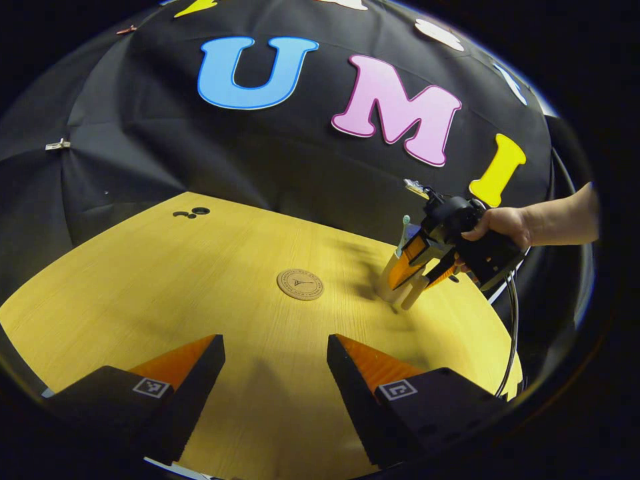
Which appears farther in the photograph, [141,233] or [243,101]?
[243,101]

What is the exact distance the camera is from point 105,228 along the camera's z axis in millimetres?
421

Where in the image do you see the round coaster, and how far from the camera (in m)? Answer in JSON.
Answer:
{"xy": [300, 285], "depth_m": 0.376}

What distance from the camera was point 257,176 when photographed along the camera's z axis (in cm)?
58.5

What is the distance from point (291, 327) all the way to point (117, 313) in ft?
0.822

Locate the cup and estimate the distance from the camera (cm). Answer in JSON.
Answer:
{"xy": [395, 288], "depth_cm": 36.6}

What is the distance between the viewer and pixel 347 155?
54.0 cm

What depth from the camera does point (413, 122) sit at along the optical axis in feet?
1.549

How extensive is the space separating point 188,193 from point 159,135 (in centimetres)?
25.3

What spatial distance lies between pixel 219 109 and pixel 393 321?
0.689 metres

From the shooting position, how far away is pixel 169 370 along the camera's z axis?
7.2 centimetres

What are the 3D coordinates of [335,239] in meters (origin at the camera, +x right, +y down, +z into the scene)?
(0.046, -0.001, 0.613)

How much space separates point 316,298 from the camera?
355 millimetres

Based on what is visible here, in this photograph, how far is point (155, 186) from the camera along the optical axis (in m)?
0.516

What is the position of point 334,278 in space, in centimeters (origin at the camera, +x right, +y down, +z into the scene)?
(3.1, 8.9, 43.2)

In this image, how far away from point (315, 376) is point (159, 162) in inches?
28.75

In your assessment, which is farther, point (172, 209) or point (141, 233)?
point (172, 209)

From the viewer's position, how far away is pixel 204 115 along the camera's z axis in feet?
1.400
